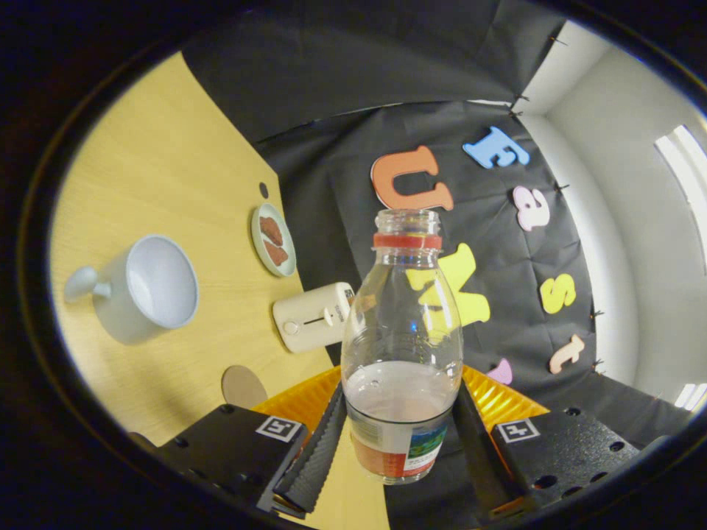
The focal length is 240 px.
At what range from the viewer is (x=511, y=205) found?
2.979 feet

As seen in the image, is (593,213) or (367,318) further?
(593,213)

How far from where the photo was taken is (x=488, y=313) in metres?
0.841

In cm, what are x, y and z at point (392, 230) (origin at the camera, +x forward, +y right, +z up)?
(10.3, 1.6, 1.7)

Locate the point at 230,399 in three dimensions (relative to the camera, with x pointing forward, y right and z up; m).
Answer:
(0.250, -0.184, -0.203)

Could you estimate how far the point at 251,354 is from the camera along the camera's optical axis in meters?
0.365

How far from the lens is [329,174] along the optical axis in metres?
0.888

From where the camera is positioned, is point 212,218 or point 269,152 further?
point 269,152

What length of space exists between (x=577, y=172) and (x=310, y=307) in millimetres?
2013

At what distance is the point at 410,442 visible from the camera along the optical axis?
8.7cm

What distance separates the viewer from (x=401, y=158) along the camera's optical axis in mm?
914

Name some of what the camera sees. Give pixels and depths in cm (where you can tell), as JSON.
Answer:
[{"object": "bottle", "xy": [401, 346], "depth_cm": 9.2}, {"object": "cream toaster", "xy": [312, 317], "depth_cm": 48.2}, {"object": "small plate", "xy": [273, 239], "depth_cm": 64.1}, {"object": "pale cup", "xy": [143, 290]}, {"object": "counter", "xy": [159, 169]}, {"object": "orange ribbed sheet", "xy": [306, 400], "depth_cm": 9.7}]

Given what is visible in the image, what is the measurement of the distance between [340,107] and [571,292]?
156.8cm

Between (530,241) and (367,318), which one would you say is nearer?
(367,318)

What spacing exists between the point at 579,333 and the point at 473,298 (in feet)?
2.594

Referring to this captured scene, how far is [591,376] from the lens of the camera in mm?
694

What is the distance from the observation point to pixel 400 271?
0.101m

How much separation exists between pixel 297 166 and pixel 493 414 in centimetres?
105.9
